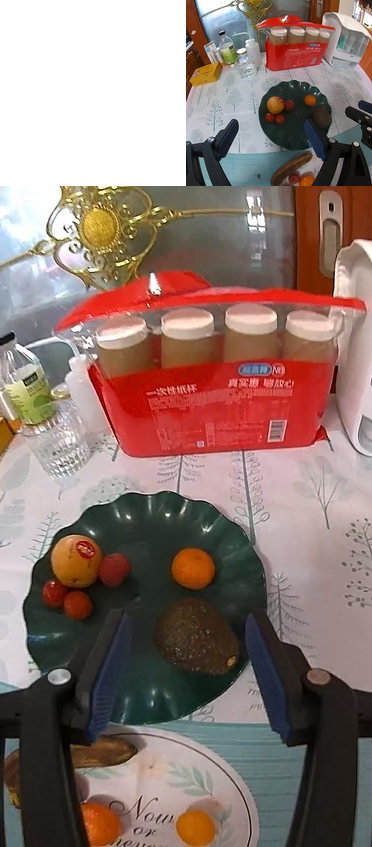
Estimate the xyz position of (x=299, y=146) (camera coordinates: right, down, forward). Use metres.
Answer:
(0.058, 0.148, 0.227)

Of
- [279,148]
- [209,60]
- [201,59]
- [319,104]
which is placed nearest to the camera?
[279,148]

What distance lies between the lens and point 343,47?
0.386m

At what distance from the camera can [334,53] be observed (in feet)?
1.239

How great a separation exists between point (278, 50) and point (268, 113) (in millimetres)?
214

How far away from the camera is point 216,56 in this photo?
383 millimetres

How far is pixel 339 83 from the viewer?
15.29 inches

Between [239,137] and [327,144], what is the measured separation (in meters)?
0.269

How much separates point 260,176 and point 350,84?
549 millimetres

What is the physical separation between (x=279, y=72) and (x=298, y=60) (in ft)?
0.331

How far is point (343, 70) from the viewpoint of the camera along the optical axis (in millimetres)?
446

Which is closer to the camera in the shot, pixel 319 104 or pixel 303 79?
pixel 319 104

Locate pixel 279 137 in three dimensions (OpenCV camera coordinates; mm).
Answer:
(3, 126, 248)

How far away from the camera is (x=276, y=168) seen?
0.675ft

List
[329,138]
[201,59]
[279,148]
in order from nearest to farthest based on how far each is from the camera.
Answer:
[329,138] < [279,148] < [201,59]

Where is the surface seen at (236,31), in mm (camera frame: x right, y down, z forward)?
(-225, -338, 397)

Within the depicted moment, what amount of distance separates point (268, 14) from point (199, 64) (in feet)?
5.196

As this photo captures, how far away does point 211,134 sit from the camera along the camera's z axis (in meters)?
0.247

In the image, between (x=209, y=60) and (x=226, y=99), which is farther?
(x=209, y=60)

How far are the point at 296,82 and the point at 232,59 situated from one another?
12.98 inches

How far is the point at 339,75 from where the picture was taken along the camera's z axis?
42.2cm

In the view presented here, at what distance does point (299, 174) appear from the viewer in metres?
0.195

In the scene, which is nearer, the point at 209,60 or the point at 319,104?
the point at 319,104
